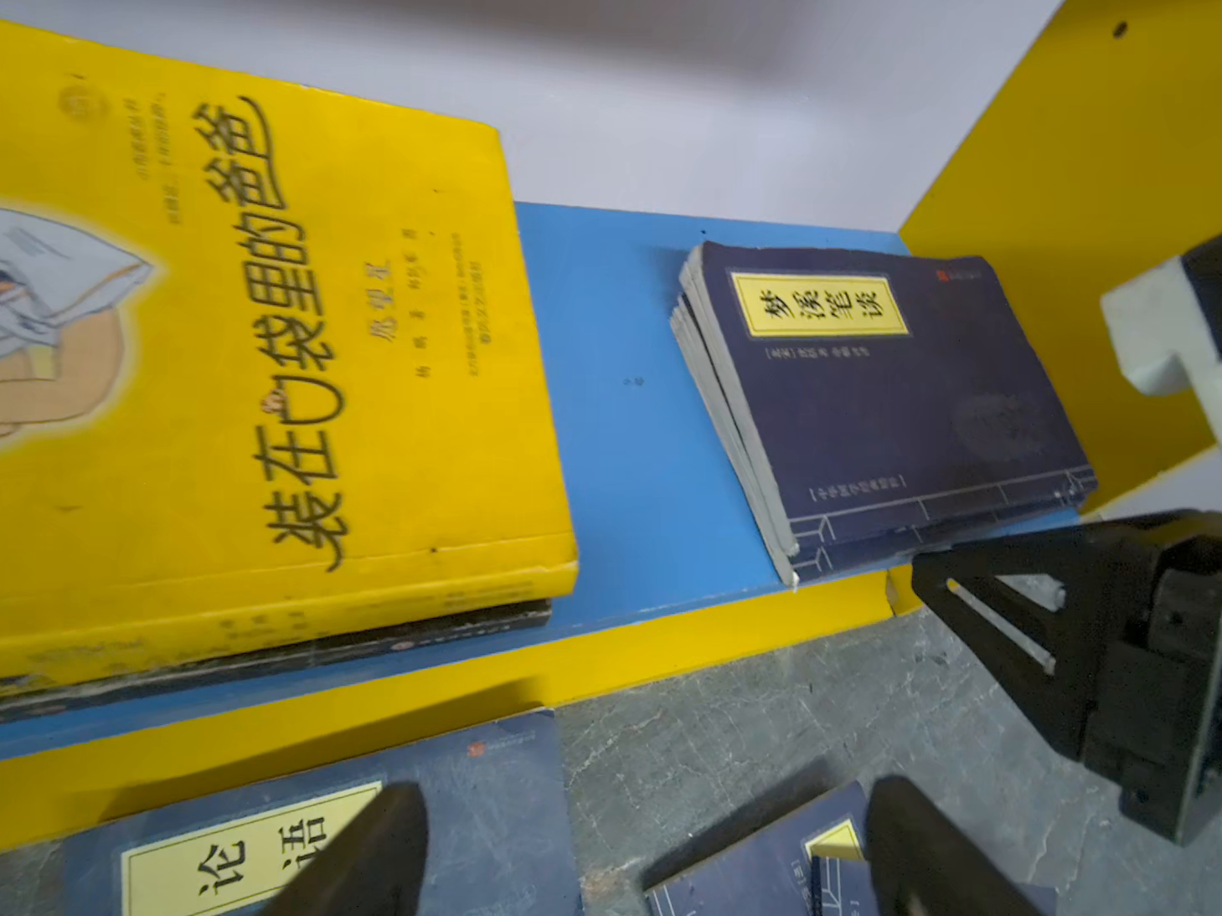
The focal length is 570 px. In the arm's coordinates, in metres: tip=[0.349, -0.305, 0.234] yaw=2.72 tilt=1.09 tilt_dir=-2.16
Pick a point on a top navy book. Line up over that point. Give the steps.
Top navy book: at (902, 403)
Spot straight below the gripper: (502, 869)
Error right in the image ≈ 0.140 m
Error up in the image ≈ 0.162 m
Image right, in the arm's axes = (cos(yaw), sin(yaw)) = (cos(2.72), sin(2.72)) = (-0.912, 0.409)
Image up, in the arm's axes = (-sin(yaw), cos(yaw)) = (-0.409, -0.912)
Move = error right * image right + error up * image up = 0.140 * (-0.912, 0.409) + 0.162 * (-0.409, -0.912) = (-0.194, -0.090) m
New position = tip + move = (0.349, -0.305) + (-0.194, -0.090) = (0.155, -0.395) m
Length of the move = sqrt((-0.194)^2 + (-0.090)^2) = 0.214 m
Already lined up (within 0.02 m)? 0.214 >= 0.02, so no
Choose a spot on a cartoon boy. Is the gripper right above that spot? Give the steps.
Cartoon boy: at (19, 284)
Spot straight below the gripper: (502, 869)
Error right in the image ≈ -0.135 m
Error up in the image ≈ 0.093 m
Image right, in the arm's axes = (cos(yaw), sin(yaw)) = (cos(2.72), sin(2.72)) = (-0.912, 0.409)
Image up, in the arm's axes = (-sin(yaw), cos(yaw)) = (-0.409, -0.912)
Move = error right * image right + error up * image up = -0.135 * (-0.912, 0.409) + 0.093 * (-0.409, -0.912) = (0.085, -0.140) m
New position = tip + move = (0.349, -0.305) + (0.085, -0.140) = (0.434, -0.445) m
Length of the move = sqrt(0.085^2 + (-0.140)^2) = 0.164 m
Lined up (within 0.02 m)? 0.164 >= 0.02, so no
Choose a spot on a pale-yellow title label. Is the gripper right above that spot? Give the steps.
Pale-yellow title label: at (790, 305)
Spot straight below the gripper: (502, 869)
Error right in the image ≈ 0.086 m
Error up in the image ≈ 0.196 m
Image right, in the arm's axes = (cos(yaw), sin(yaw)) = (cos(2.72), sin(2.72)) = (-0.912, 0.409)
Image up, in the arm's axes = (-sin(yaw), cos(yaw)) = (-0.409, -0.912)
Move = error right * image right + error up * image up = 0.086 * (-0.912, 0.409) + 0.196 * (-0.409, -0.912) = (-0.159, -0.144) m
New position = tip + move = (0.349, -0.305) + (-0.159, -0.144) = (0.190, -0.449) m
Length of the move = sqrt((-0.159)^2 + (-0.144)^2) = 0.215 m
Lined up (within 0.02 m)? 0.215 >= 0.02, so no
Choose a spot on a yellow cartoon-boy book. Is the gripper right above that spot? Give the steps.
Yellow cartoon-boy book: at (187, 424)
Spot straight below the gripper: (502, 869)
Error right in the image ≈ -0.096 m
Error up in the image ≈ 0.071 m
Image right, in the arm's axes = (cos(yaw), sin(yaw)) = (cos(2.72), sin(2.72)) = (-0.912, 0.409)
Image up, in the arm's axes = (-sin(yaw), cos(yaw)) = (-0.409, -0.912)
Move = error right * image right + error up * image up = -0.096 * (-0.912, 0.409) + 0.071 * (-0.409, -0.912) = (0.059, -0.104) m
New position = tip + move = (0.349, -0.305) + (0.059, -0.104) = (0.408, -0.409) m
Length of the move = sqrt(0.059^2 + (-0.104)^2) = 0.120 m
Lined up (within 0.02 m)? 0.120 >= 0.02, so no
